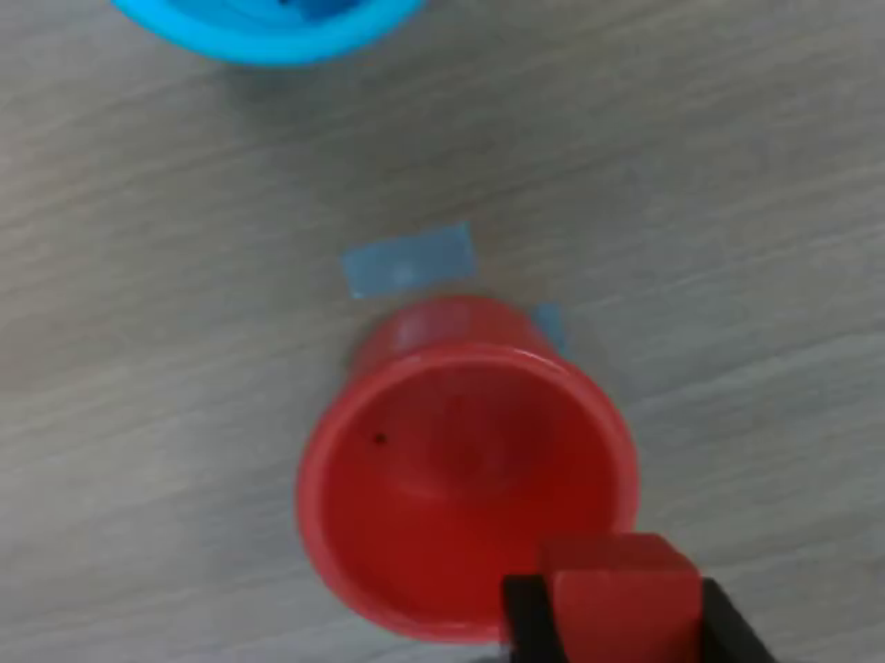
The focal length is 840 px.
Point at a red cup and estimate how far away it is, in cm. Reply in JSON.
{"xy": [465, 448], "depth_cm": 30.1}
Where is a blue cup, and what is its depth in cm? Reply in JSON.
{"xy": [281, 33], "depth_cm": 19.1}
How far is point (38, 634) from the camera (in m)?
0.33
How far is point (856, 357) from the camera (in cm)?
30.7
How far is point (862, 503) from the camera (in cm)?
32.8
